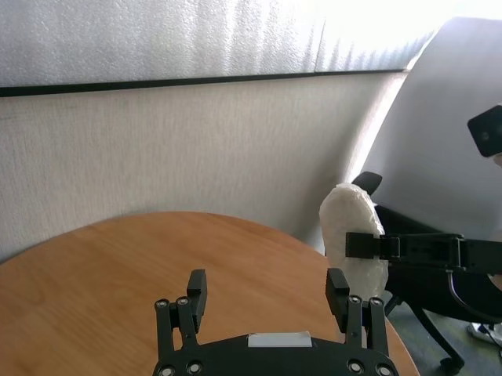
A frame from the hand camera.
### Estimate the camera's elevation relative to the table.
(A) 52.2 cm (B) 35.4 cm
(B)

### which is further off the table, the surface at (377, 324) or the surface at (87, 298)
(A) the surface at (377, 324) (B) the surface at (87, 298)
(A)

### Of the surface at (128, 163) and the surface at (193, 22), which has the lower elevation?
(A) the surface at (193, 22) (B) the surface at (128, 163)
(B)

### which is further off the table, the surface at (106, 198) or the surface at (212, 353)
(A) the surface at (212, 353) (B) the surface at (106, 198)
(A)

